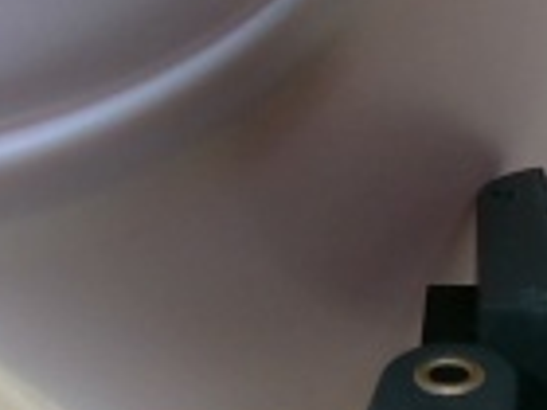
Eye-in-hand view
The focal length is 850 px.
Prompt: Relative to the camera, is the point at 517,306 nearer than the point at 377,279?
Response: Yes

Prompt: Relative to the camera, is the point at 345,44 nearer than the point at 228,408?
Response: Yes

Prompt: Relative to the camera, is the point at 341,337 nearer than the point at 287,181?
Response: No

Prompt: what is distance of the point at 408,259 to the camera
Response: Approx. 0.104 metres

Prompt: I'm wondering how far the point at 377,279 is from the point at 408,259.
Response: Approx. 0.005 metres

Prompt: how far the point at 517,306 from the point at 341,337
Response: Approx. 0.032 metres

